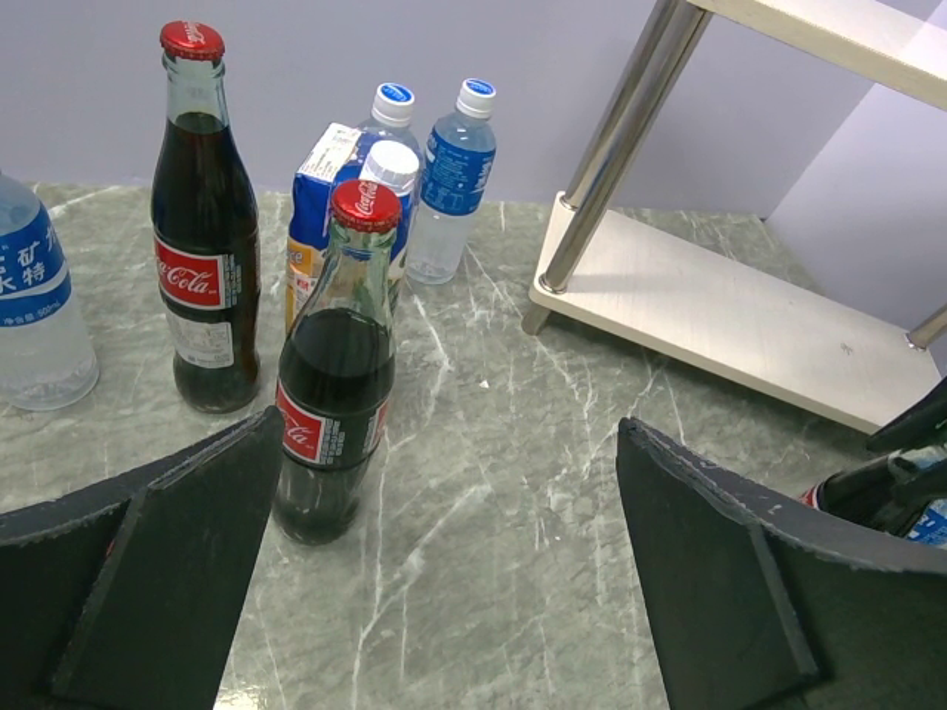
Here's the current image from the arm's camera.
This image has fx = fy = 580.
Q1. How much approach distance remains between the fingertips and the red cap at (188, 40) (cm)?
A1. Approximately 20.3 centimeters.

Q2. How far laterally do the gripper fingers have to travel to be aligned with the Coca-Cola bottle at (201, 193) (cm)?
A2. Left by 14.5 centimeters.

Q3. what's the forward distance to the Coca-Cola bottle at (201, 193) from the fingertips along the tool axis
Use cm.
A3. Approximately 18.9 centimeters.

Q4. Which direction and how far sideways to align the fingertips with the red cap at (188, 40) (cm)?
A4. Left by 12.9 centimeters.

